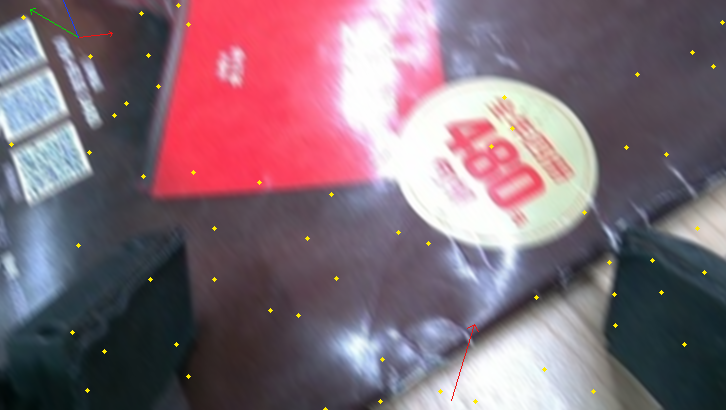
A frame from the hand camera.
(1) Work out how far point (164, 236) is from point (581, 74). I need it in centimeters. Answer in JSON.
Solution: {"estimate_cm": 8.8}
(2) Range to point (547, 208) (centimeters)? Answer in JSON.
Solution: {"estimate_cm": 9.2}
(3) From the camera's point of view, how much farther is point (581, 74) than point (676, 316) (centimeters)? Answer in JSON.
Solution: {"estimate_cm": 3.9}
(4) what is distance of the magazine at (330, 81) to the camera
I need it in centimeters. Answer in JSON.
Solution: {"estimate_cm": 11.4}
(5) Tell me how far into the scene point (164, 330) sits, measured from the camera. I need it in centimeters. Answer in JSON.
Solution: {"estimate_cm": 7.6}
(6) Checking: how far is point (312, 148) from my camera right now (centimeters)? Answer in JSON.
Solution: {"estimate_cm": 10.5}
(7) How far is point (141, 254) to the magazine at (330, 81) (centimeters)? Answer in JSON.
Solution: {"estimate_cm": 5.9}
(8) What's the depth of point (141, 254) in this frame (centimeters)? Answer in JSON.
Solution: {"estimate_cm": 7.6}
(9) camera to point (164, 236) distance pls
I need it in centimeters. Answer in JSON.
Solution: {"estimate_cm": 8.1}
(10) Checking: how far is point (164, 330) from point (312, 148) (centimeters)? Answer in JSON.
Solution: {"estimate_cm": 4.7}
